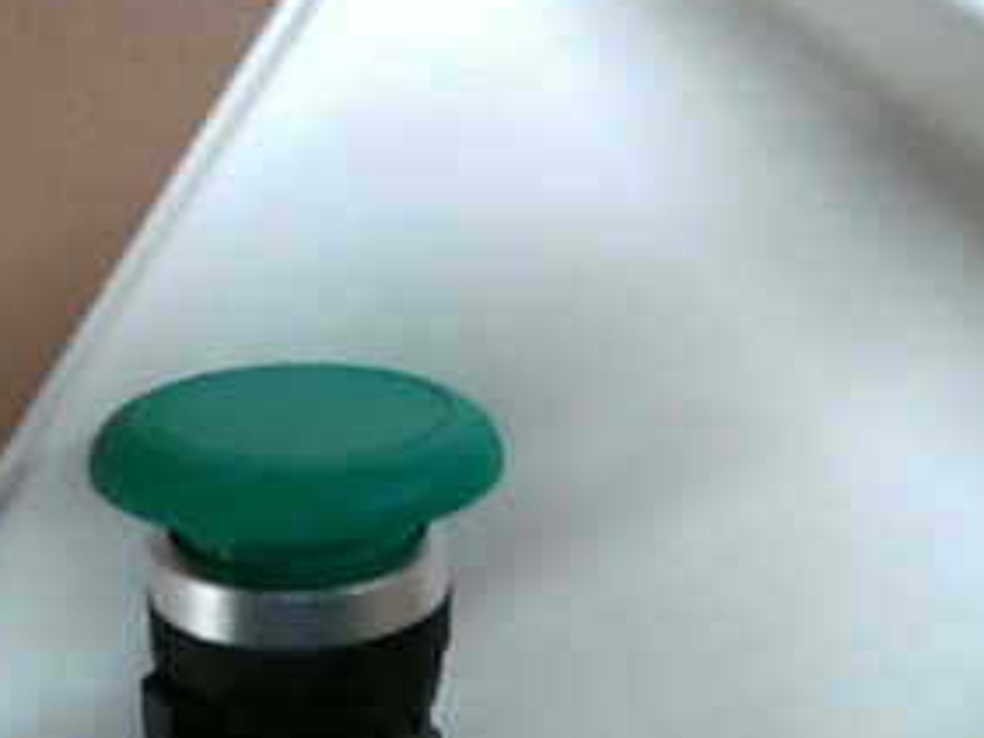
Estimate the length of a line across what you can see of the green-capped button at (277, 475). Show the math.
Actual span ≈ 3.5 cm
Edges: (92, 475), (495, 475)
Span in the image = 495 − 92 = 403 px
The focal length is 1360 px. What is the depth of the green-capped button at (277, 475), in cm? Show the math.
Depth = focal length × actual span / span in the image = 1360 × 3.5 / 403 = 11.8 cm
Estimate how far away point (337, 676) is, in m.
0.119
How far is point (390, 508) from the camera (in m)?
0.114
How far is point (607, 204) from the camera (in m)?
0.204
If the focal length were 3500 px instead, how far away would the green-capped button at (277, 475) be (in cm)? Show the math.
Depth = focal length × actual span / span in the image = 3500 × 3.5 / 403 = 30.4 cm
